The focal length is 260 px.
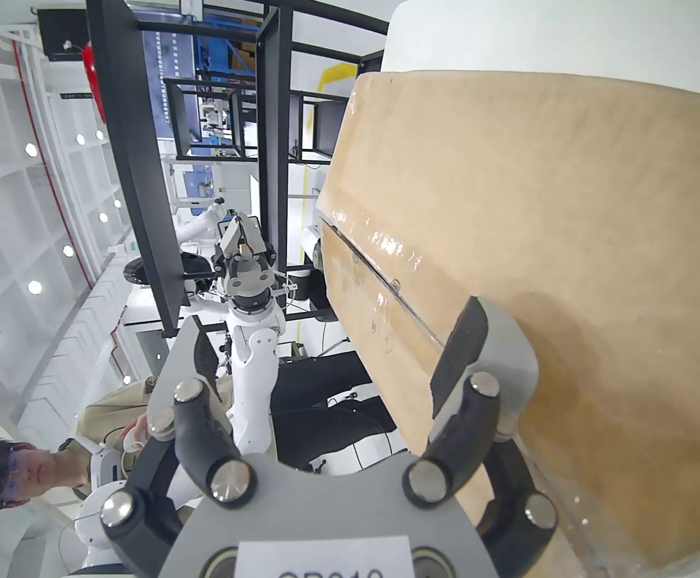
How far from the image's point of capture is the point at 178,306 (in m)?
0.821

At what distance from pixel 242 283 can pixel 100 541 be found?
0.496 metres

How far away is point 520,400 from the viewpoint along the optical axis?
74 millimetres

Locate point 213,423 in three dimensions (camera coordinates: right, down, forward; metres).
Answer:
(-0.034, 0.036, 0.070)

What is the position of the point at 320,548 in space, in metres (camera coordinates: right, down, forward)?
(-0.004, 0.048, 0.048)

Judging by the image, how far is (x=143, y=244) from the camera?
0.629m

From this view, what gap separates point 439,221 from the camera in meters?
0.141

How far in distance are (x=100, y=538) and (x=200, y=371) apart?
603 millimetres

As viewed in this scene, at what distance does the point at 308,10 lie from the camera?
477mm

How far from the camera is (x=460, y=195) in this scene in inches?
5.01

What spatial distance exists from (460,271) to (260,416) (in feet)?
1.817

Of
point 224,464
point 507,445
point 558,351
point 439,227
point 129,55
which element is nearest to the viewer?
point 224,464

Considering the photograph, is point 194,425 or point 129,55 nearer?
point 194,425

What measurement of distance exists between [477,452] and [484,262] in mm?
84

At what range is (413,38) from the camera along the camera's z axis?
0.364m

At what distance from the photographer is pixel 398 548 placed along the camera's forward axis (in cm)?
4.7

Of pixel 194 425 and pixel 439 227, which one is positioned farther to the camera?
pixel 439 227

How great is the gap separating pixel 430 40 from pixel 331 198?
0.290m

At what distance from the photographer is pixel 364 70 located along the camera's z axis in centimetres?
85.6

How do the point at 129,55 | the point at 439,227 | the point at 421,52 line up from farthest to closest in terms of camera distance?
the point at 129,55, the point at 421,52, the point at 439,227

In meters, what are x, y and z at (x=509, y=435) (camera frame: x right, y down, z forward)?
(0.050, 0.043, 0.074)

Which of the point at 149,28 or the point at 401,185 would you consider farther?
the point at 149,28
